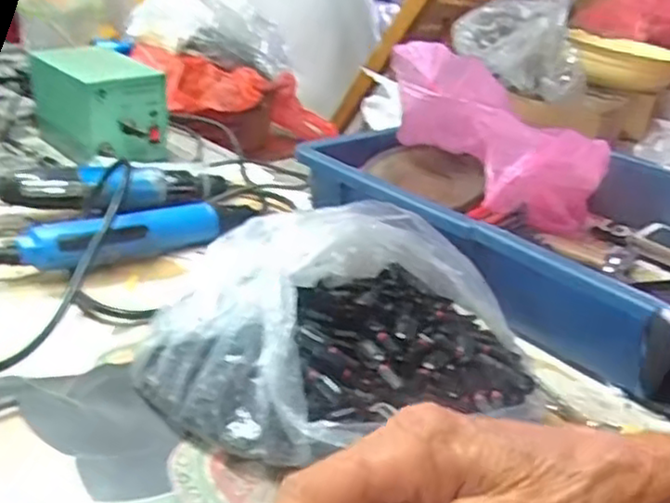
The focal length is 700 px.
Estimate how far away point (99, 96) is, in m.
0.73
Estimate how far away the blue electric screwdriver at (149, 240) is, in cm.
58.5
